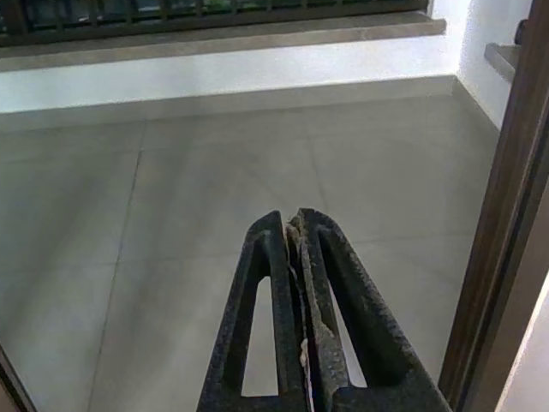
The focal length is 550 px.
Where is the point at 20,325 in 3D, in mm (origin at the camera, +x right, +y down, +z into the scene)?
(-602, 284, 1258)

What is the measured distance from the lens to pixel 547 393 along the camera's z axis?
66.4 cm

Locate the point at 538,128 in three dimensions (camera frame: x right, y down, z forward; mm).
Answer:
(271, -80, 585)

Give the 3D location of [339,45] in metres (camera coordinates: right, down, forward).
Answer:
(0.232, -0.578, 2.049)

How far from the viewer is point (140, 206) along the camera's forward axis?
1.600 meters

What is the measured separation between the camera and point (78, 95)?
196.9cm

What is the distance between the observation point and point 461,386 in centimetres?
81.7

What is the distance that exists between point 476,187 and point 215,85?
0.982m

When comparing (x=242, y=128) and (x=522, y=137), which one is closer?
(x=522, y=137)

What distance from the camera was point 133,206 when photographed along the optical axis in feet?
5.252

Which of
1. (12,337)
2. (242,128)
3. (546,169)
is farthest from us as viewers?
(242,128)

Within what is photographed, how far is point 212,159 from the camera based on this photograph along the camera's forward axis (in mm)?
1776

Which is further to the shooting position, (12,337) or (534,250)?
(12,337)

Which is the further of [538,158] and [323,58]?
[323,58]

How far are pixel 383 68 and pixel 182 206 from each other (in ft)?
3.329

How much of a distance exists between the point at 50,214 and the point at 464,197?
3.949ft

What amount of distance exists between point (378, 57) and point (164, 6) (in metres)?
0.811

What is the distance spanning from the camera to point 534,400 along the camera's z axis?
69.0cm

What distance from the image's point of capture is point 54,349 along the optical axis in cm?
120.8

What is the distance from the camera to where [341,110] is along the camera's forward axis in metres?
1.996

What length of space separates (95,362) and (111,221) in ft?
1.583

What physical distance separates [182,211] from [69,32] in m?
0.912

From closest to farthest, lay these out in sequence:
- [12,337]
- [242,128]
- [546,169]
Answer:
[546,169] < [12,337] < [242,128]
